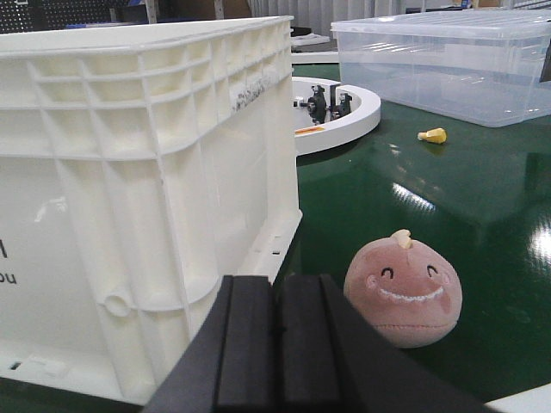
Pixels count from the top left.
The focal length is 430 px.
Estimate how far from the lens the spot at pixel (10, 368) is. Use a full sentence.

From the lens, the spot at pixel (10, 368) is about 29.4cm away.

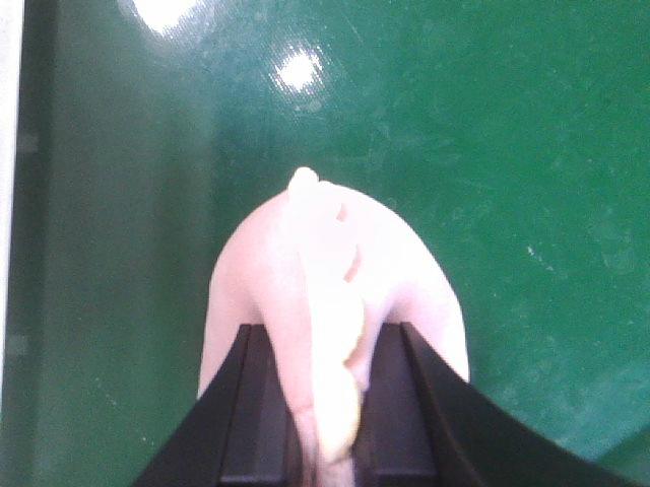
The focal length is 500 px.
Estimate how far from the lens the pink toy near (406, 264) is. Use a full sentence.

From the lens, the pink toy near (406, 264) is about 12.0cm away.

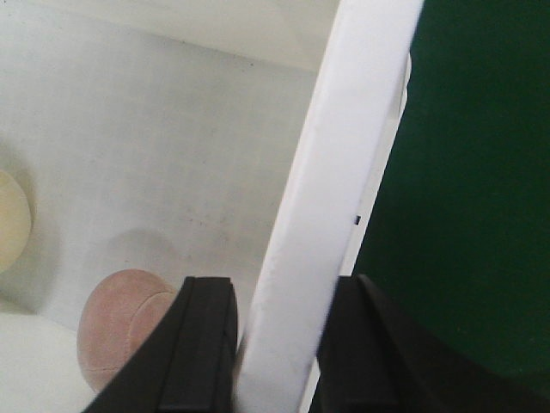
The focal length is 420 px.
Estimate how far from the lens the pink toy near (119, 327) is. Use a full sentence.

From the lens, the pink toy near (119, 327) is about 25.1cm away.

